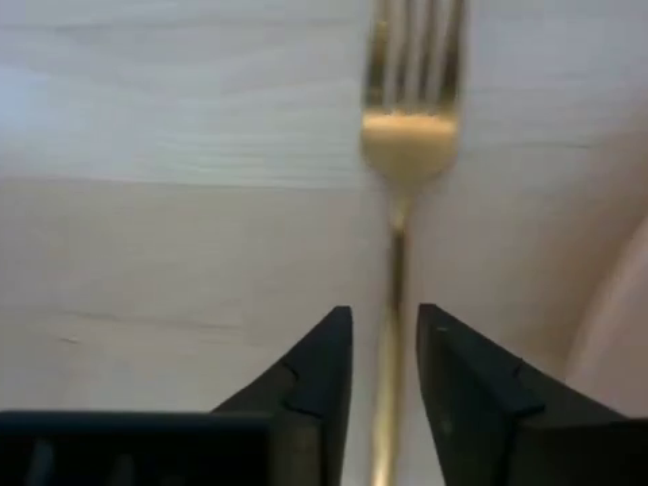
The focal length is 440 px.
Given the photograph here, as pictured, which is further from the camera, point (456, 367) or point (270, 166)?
point (270, 166)

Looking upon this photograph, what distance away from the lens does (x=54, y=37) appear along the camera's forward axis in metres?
0.131

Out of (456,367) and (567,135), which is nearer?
(456,367)

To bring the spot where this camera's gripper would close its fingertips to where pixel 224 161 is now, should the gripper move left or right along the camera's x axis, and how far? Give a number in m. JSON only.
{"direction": "left", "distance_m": 0.041}

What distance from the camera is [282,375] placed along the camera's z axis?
67 mm

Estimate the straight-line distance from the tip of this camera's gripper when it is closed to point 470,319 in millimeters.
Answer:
34

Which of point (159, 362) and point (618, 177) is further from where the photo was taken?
point (159, 362)

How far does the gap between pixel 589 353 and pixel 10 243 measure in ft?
0.590

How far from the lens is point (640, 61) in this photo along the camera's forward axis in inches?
4.31

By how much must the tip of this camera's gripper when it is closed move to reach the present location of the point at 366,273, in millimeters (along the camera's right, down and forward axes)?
(0, -11, 18)

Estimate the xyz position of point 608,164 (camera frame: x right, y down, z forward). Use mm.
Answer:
(75, -21, 114)

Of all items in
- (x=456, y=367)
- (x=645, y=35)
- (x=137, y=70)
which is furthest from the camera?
(x=137, y=70)

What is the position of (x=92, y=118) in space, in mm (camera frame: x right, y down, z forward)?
(-70, -38, 133)

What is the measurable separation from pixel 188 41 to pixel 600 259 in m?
0.131

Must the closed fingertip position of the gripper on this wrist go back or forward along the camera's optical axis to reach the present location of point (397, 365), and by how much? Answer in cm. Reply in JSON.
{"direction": "back", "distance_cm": 2.2}

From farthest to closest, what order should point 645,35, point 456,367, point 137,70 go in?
point 137,70
point 645,35
point 456,367

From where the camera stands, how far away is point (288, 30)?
0.398 ft

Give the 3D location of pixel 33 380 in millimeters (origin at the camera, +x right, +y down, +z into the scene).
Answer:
(-100, 47, 150)

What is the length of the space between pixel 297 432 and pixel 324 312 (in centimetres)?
9.8

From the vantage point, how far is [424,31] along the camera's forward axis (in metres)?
0.112

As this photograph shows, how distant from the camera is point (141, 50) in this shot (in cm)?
12.8

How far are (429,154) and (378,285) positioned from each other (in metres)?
0.040

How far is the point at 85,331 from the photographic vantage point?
14.4 cm

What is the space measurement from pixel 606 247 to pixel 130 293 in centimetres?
14.1

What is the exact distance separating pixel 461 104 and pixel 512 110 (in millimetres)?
13

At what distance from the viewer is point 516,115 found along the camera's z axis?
0.113 metres

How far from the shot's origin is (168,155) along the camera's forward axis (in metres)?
0.131
